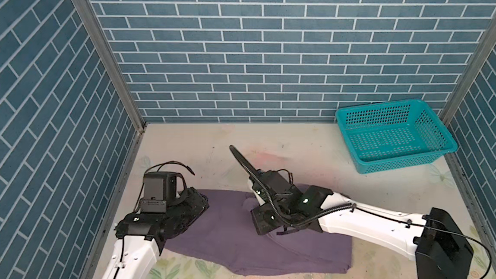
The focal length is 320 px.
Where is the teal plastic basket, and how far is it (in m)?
(382, 136), 1.199 m
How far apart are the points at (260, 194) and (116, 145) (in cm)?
70.4
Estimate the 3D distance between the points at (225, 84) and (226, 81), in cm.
1.4
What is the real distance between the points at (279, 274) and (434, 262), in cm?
49.6
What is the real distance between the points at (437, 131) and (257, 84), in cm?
65.0
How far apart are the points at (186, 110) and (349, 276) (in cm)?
82.7
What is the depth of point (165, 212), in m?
0.618
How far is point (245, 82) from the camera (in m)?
1.115
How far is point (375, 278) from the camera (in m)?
0.872
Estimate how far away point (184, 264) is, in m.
0.887
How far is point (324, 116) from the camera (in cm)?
126.1
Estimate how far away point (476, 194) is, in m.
1.078
